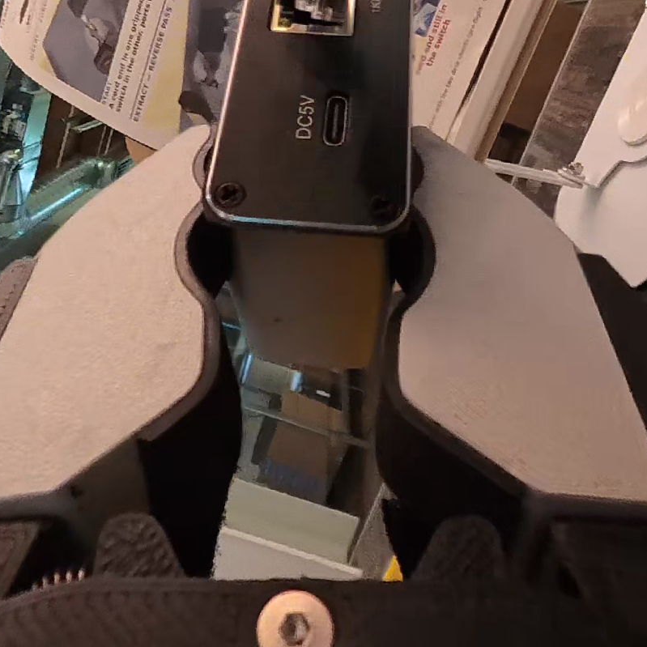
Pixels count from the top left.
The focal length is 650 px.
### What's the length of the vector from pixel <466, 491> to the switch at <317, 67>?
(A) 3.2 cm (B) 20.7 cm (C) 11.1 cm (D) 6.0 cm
D

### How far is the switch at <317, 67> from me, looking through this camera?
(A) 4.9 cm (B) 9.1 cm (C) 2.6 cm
B

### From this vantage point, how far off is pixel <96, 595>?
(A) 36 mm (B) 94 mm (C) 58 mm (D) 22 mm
C

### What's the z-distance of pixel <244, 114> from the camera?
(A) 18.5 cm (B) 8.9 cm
B

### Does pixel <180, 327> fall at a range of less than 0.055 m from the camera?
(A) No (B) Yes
A

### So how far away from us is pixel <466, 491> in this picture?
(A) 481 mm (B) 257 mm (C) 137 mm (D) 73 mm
D

